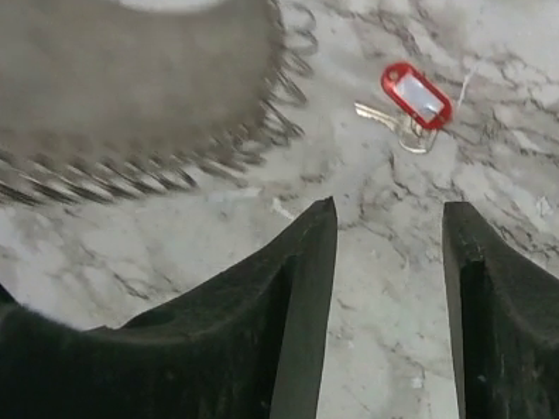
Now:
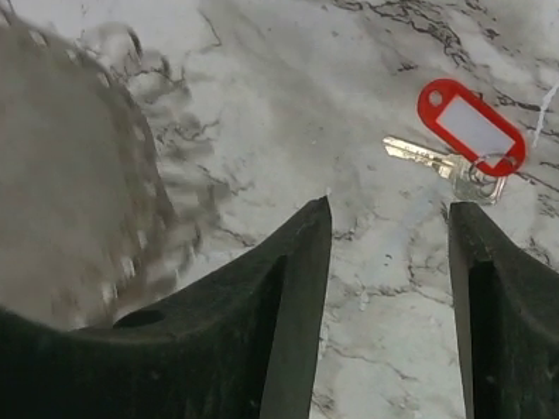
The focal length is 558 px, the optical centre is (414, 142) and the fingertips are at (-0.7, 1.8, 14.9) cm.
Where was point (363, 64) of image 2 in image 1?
[349, 52]
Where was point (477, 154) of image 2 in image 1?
[418, 115]
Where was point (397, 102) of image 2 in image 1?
[367, 77]
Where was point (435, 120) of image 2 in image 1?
[392, 90]
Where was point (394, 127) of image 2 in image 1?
[363, 95]
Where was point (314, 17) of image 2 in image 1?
[321, 20]
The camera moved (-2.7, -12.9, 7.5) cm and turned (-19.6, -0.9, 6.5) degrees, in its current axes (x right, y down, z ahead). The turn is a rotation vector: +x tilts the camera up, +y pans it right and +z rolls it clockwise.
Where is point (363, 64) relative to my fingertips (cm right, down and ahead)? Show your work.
In image 1: (349, 52)
Lens distortion: small
With the camera's turn undone = (349, 52) rotated by (19.6, 0.9, -6.5) degrees = (328, -154)
Shift in y = -154 - 64 = -218 px
Pixels from centre = -154 - 142 = -296 px
Depth = (focal length * move down - pixels from centre * move ahead) / shift = (558 * (-12.9) - (-296) * 7.5) / (-218) = (-7198.2 - (-2220)) / (-218) = -4978.2 / (-218) = 22.8 cm
Right of the camera = (x - centre x) * depth / focal length = (363 - 414) * 22.8 / 558 = -2.1 cm
Down from the camera = (y - centre y) * depth / focal length = (64 - 142) * 22.8 / 558 = -3.2 cm
From the fingertips = (right, down, depth) - fingertips = (-2.1, -3.2, 22.8) - (-0.7, 1.8, 14.9) = (-1.4, -5.0, 7.9) cm
If I closed now, would that point be between the fingertips? no
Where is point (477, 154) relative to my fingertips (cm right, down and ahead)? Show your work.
In image 1: (418, 115)
Lens distortion: small
With the camera's turn undone = (418, 115) rotated by (19.6, 0.9, -6.5) degrees = (413, -88)
Shift in y = -88 - 154 = -242 px
Pixels from centre = -88 - 142 = -230 px
Depth = (focal length * move down - pixels from centre * move ahead) / shift = (558 * (-12.9) - (-230) * 7.5) / (-242) = (-7198.2 - (-1725)) / (-242) = -5473.2 / (-242) = 22.6 cm
Right of the camera = (x - centre x) * depth / focal length = (477 - 414) * 22.6 / 558 = 2.6 cm
Down from the camera = (y - centre y) * depth / focal length = (154 - 142) * 22.6 / 558 = 0.5 cm
From the fingertips = (right, down, depth) - fingertips = (2.6, 0.5, 22.6) - (-0.7, 1.8, 14.9) = (3.3, -1.3, 7.7) cm
If I closed now, would that point be between the fingertips? no
